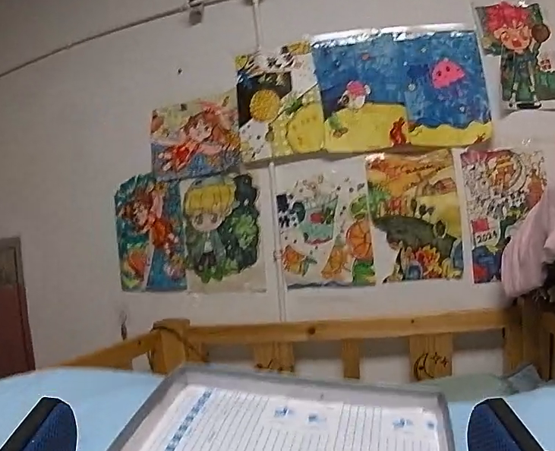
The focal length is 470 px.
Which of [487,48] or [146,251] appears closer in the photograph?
[487,48]

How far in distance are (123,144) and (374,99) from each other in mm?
836

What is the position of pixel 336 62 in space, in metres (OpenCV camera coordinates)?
(0.179, -0.496, 1.355)

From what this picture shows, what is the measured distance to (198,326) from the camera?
1.41 m

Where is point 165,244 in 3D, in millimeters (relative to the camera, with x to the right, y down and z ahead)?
(-357, 59, 1472)

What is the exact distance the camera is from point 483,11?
124.9 cm

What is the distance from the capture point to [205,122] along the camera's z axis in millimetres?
1452

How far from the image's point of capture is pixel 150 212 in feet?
4.88

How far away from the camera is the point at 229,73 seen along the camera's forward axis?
1439 mm

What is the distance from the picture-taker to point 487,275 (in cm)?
122.9

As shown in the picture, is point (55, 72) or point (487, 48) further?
point (55, 72)

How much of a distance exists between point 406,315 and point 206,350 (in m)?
0.61

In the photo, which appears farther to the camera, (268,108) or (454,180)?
(268,108)

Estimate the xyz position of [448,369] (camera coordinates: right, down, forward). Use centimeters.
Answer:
(47.7, 39.1, 119.5)

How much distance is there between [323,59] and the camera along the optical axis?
1.36 meters

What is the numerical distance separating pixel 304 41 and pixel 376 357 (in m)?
0.97

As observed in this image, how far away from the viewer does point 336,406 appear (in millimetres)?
557

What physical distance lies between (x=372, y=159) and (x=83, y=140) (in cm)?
100.5

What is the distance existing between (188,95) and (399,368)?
1066 mm

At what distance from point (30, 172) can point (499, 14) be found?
1.75 m

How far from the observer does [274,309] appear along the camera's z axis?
4.513 feet

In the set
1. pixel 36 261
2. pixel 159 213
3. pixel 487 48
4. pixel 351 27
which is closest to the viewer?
pixel 487 48

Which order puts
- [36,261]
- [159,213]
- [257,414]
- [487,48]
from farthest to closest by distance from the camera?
[36,261] > [159,213] > [487,48] > [257,414]
